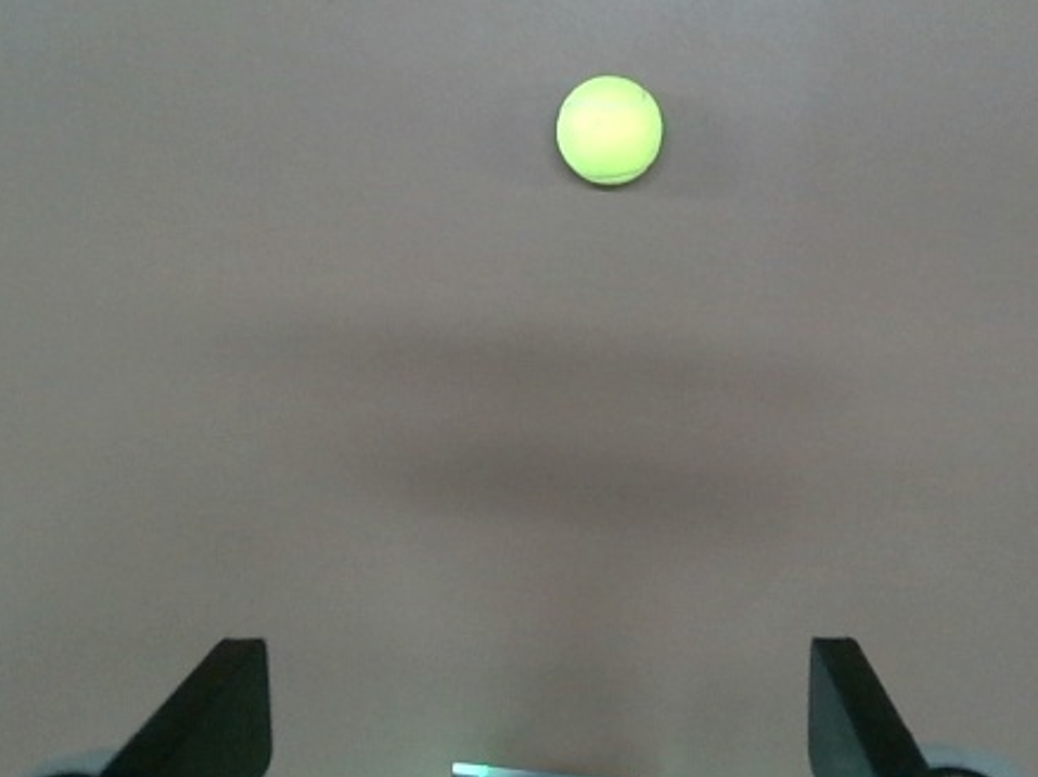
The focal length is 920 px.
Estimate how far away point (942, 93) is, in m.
0.59
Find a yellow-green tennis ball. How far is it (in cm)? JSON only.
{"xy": [610, 117], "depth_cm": 55.6}
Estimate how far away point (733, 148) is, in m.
0.60
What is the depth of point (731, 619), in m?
0.68
